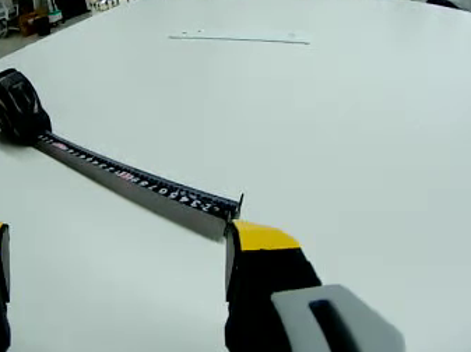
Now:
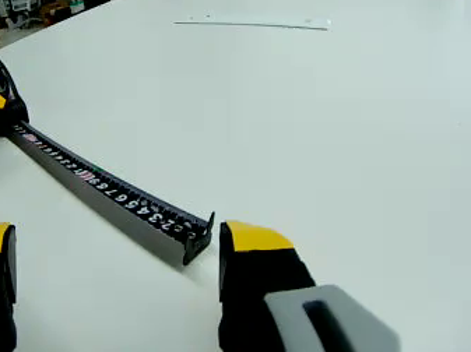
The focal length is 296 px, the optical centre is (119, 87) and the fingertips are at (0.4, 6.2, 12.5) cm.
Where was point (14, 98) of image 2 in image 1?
[38, 110]
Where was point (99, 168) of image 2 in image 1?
[136, 169]
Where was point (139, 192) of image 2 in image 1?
[176, 185]
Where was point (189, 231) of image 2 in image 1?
[225, 210]
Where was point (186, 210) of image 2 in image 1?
[218, 195]
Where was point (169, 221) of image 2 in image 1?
[207, 204]
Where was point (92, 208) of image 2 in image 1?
[135, 202]
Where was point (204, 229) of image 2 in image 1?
[236, 208]
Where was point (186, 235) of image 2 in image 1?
[224, 213]
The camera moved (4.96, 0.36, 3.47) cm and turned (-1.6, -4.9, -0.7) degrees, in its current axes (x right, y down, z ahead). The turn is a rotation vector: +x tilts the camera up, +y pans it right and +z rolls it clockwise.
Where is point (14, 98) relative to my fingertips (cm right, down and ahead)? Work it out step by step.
In image 1: (38, 110)
Lens distortion: small
Without the rotation = (38, 110) rotated by (1.6, 4.9, 0.7) degrees = (65, 101)
Shift in x = 65 - 14 = 51 px
Pixels from centre = 65 - 119 = -54 px
Depth = (focal length × move right - pixels from centre × move ahead) / shift = (296 × 4.96 - (-54) × 3.47) / 51 = (1468.16 - (-187.38)) / 51 = 1655.54 / 51 = 32.5 cm
Right of the camera ≈ -12.0 cm
Down from the camera ≈ 1.3 cm
Offset = (right, down, depth) - fingertips = (-12.0, 1.3, 32.5) - (0.4, 6.2, 12.5) = (-12.4, -4.9, 20.0) cm
Between the fingers? no
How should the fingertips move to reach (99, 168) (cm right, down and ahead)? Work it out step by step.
In image 1: (136, 169)
Lens distortion: small
Without the rotation = (136, 169) rotated by (1.6, 4.9, 0.7) degrees = (160, 161)
Shift in x = 160 - 99 = 61 px
Pixels from centre = 160 - 119 = 41 px
Depth = (focal length × move right - pixels from centre × move ahead) / shift = (296 × 4.96 - 41 × 3.47) / 61 = (1468.16 - 142.27) / 61 = 1325.89 / 61 = 21.7 cm
Right of the camera = (x - centre x) × depth / focal length = (99 - 119) × 21.7 / 296 = -1.5 cm
Down from the camera = (y - centre y) × depth / focal length = (168 - 87) × 21.7 / 296 = 5.9 cm
Offset = (right, down, depth) - fingertips = (-1.5, 5.9, 21.7) - (0.4, 6.2, 12.5) = (-1.9, -0.3, 9.2) cm
Between the fingers? no
